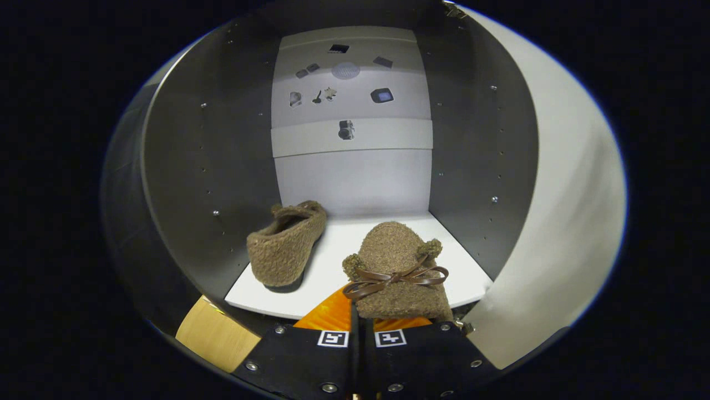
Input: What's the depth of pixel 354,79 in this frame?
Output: 283 mm
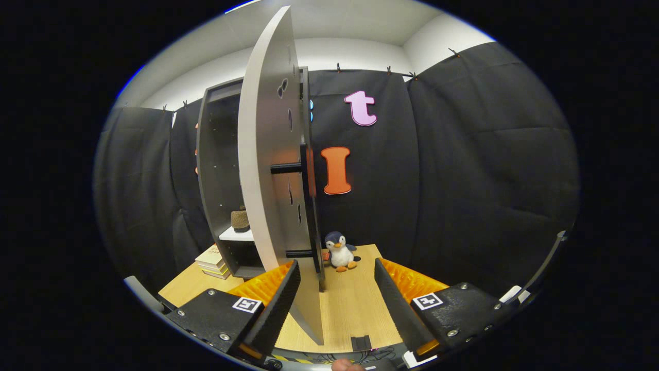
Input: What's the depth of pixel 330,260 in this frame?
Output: 737 mm
